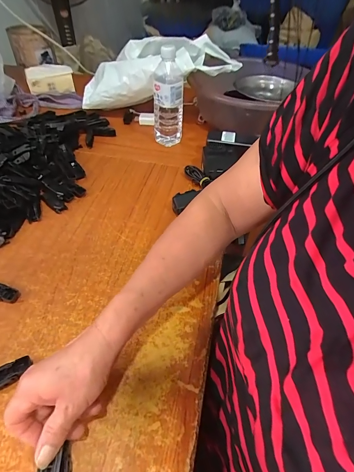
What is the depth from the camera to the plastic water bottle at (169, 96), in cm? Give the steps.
Edge pixels: (167, 45), (167, 147)
True size across the view ~ 23.7 cm
Size in the image = 147 - 45 = 102 px
Focal length ~ 280 px
Depth = focal length * true size / size in the image = 280 * 23.7 / 102 = 65.1 cm
